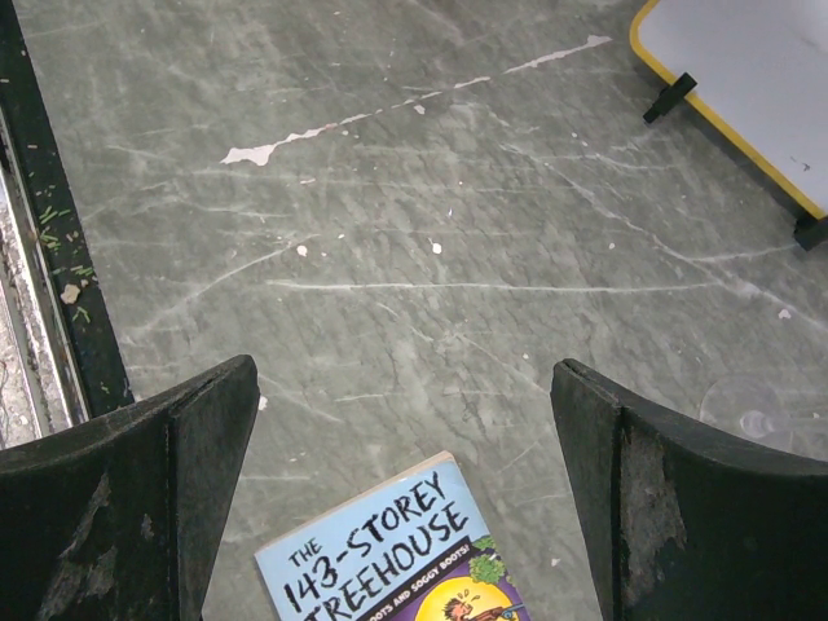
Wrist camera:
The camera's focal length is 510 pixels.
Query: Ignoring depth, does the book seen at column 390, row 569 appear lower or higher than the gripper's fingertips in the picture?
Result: Lower.
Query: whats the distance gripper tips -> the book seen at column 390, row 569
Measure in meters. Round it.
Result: Approximately 0.20 meters.
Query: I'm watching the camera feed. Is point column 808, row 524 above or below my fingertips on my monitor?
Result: Below.
